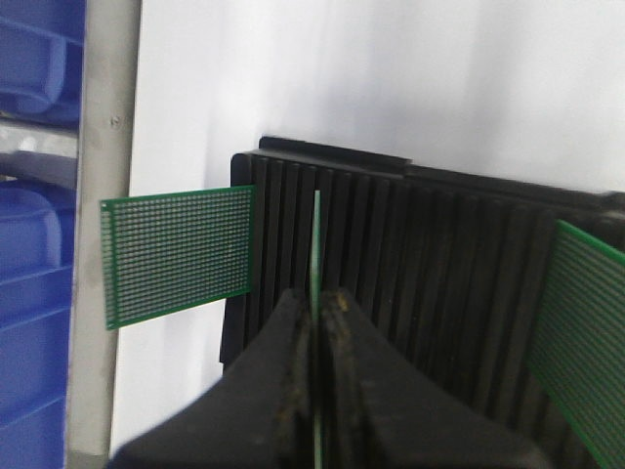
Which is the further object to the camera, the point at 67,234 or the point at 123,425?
the point at 123,425

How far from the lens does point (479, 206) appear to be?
0.193 m

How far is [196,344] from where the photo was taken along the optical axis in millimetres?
320

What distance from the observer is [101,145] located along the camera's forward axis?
0.322 m

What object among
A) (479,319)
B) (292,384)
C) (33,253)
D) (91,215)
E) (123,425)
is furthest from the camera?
(123,425)

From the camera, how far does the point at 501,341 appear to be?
0.645 feet

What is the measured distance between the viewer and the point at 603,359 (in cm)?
14.2

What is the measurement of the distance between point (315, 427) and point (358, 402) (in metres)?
0.033

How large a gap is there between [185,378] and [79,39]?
0.756ft

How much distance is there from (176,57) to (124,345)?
0.210 metres

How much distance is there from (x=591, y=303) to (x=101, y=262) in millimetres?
300

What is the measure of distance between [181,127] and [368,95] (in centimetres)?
13.3

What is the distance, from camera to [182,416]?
65mm

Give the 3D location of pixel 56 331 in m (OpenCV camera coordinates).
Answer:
(-0.174, 0.080, 0.326)

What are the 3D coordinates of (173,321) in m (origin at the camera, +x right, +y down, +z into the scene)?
(-0.096, 0.075, 0.330)

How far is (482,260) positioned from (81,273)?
0.261 m

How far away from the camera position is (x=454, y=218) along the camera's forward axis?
199mm

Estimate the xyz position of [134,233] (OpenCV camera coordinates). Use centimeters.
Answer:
(-7.8, 0.9, 21.0)

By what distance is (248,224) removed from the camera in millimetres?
249

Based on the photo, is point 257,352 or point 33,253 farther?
point 33,253

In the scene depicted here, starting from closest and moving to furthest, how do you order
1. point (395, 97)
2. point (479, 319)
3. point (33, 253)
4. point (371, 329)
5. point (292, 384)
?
point (292, 384) → point (371, 329) → point (479, 319) → point (395, 97) → point (33, 253)

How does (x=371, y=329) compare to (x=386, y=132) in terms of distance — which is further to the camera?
(x=386, y=132)

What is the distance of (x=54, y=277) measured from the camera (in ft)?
1.041
